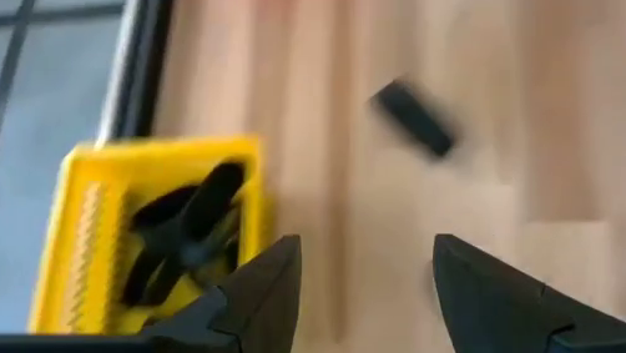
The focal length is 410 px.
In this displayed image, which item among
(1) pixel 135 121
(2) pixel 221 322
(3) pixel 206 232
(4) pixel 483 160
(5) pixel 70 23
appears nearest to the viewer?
(2) pixel 221 322

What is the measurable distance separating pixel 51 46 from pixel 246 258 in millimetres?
1780

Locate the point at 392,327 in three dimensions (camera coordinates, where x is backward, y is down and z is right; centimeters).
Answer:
(-21.2, 8.1, 4.2)

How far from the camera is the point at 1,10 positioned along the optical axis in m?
1.72

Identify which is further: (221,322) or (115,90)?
(115,90)

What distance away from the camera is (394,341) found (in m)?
0.21

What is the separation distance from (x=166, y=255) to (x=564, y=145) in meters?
0.23

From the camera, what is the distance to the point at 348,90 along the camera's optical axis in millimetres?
257

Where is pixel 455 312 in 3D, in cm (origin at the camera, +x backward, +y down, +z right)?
(-8.8, 3.1, 3.2)

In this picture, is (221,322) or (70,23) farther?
(70,23)

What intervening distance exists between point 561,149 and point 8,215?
1.69 meters

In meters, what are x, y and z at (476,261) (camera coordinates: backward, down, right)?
(-0.084, 0.018, 0.035)

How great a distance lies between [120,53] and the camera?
0.29 m

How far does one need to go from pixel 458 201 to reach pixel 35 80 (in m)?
1.78

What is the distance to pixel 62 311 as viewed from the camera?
21.2 centimetres

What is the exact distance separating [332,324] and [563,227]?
133 mm

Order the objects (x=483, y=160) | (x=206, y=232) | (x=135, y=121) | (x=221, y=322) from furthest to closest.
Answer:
(x=135, y=121) > (x=483, y=160) > (x=206, y=232) > (x=221, y=322)

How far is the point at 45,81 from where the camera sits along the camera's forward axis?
154.8 cm

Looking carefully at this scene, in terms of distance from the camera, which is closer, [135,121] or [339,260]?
[339,260]

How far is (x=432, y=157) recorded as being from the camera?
231 millimetres

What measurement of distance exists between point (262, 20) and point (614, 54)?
0.729 feet

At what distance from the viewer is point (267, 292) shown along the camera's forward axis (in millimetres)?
71

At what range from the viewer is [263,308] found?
0.07 meters
